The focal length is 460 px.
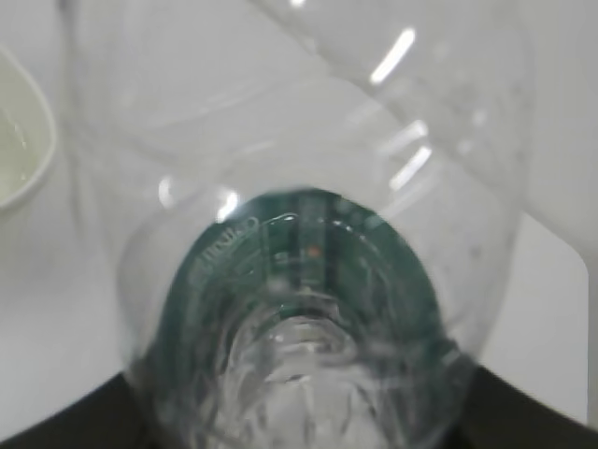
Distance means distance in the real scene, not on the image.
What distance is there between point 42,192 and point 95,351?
125 mm

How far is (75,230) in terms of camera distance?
329 millimetres

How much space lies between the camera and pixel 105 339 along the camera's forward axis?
298mm

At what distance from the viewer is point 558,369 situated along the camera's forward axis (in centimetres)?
45.2

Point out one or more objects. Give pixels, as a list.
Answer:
- bottle (299, 263)

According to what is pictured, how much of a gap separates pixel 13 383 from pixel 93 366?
0.140ft

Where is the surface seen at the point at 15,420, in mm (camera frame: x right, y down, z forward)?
(-157, 116, 252)

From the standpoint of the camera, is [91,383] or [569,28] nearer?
[91,383]

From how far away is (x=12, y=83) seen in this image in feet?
1.20

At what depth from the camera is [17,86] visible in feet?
1.20

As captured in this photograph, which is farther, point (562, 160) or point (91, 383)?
point (562, 160)

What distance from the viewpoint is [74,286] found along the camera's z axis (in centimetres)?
30.7

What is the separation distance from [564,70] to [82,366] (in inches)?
18.04

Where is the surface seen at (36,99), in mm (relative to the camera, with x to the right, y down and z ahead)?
(-208, -85, 364)

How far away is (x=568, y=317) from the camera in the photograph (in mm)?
499

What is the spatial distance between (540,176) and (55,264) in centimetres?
47.0

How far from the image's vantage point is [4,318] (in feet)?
0.91
